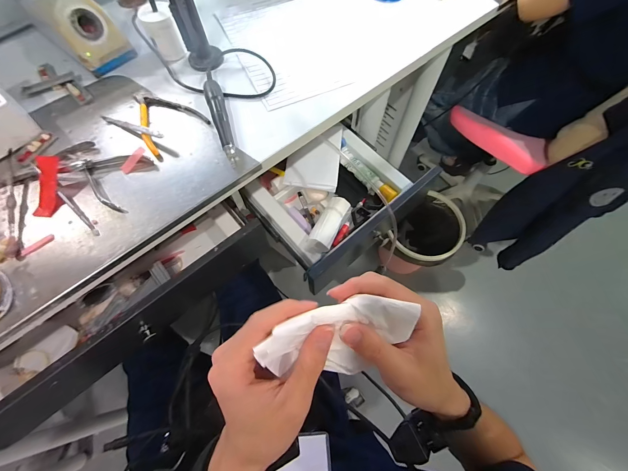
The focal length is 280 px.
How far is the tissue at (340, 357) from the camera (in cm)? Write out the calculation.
Edges: (258, 364), (421, 310)
Physical span ≈ 12.9 cm
Apparent span = sqrt((421 - 258)^2 + (364 - 310)^2) = 172 px
Distance from the camera = focal length * physical span / apparent span = 280 * 12.9 / 172 = 21.0 cm
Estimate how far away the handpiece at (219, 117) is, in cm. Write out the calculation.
Edges: (209, 71), (232, 162)
Physical span ≈ 14.5 cm
Apparent span = sqrt((232 - 209)^2 + (162 - 71)^2) = 94 px
Distance from the camera = focal length * physical span / apparent span = 280 * 14.5 / 94 = 43.2 cm
